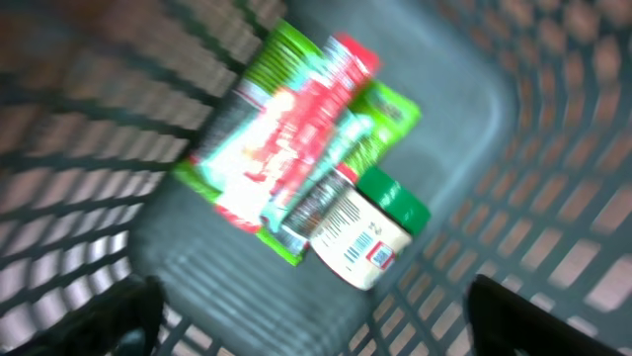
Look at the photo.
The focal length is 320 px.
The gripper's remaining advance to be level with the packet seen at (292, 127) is 6.0 inches.
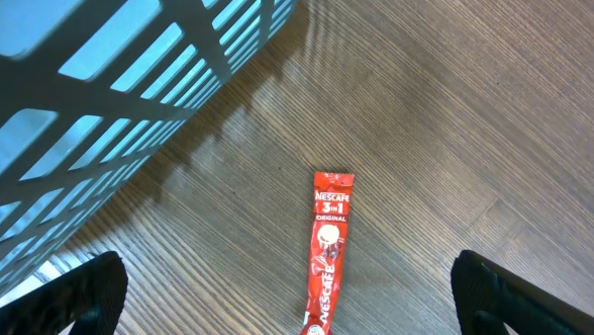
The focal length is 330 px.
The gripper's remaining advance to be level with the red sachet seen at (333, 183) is 6.9 inches.
